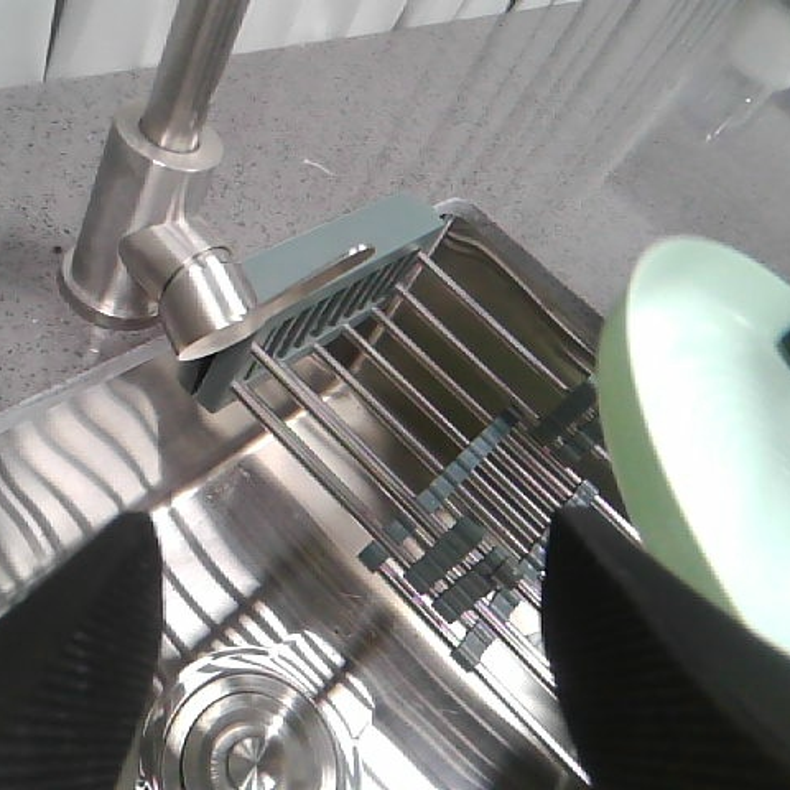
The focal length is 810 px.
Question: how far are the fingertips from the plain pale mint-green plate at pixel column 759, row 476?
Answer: 23.6 centimetres

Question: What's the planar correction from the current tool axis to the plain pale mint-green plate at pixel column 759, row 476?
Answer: right by 15.1 centimetres, then down by 8.0 centimetres

